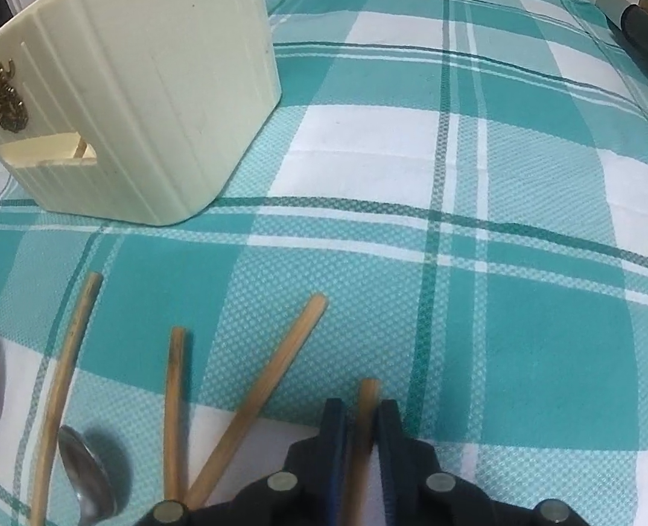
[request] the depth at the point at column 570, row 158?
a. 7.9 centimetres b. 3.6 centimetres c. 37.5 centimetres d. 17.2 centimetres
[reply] d
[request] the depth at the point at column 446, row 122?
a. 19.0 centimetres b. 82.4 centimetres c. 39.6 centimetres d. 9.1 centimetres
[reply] a
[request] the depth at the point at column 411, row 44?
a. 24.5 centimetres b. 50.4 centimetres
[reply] a
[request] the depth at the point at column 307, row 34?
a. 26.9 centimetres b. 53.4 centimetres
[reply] a
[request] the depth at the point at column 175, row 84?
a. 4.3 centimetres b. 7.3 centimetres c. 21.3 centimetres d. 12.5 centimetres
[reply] d
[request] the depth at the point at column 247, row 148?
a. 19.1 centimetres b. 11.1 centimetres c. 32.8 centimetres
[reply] a
